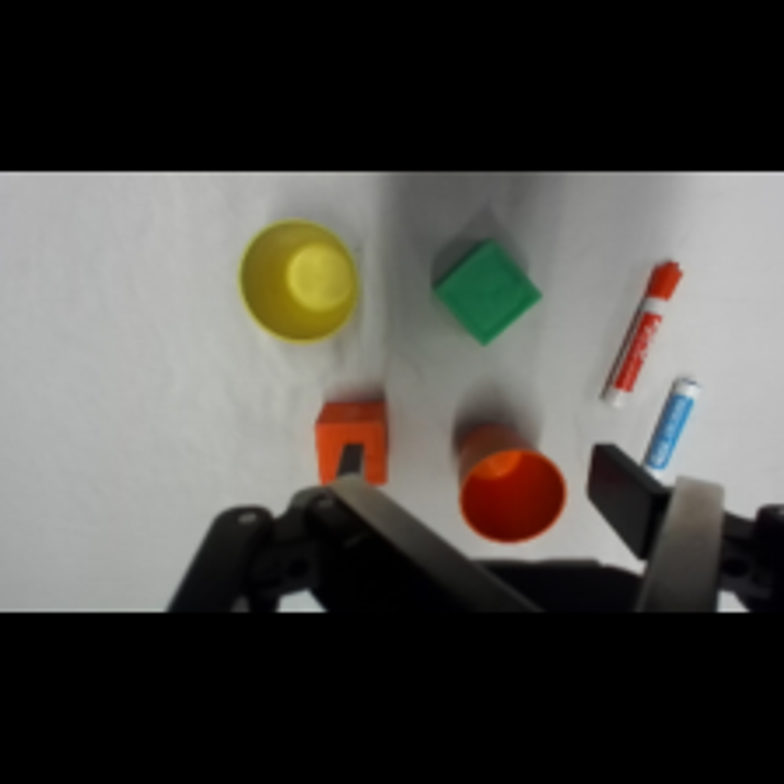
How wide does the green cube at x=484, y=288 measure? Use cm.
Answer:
5.4 centimetres
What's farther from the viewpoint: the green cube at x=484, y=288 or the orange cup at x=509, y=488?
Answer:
the orange cup
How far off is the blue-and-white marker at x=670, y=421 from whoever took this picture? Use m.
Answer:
0.372 metres
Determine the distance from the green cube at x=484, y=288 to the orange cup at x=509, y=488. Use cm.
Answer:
18.4 centimetres
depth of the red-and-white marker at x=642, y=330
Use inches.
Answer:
13.8 inches
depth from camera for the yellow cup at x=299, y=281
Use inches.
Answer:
13.9 inches
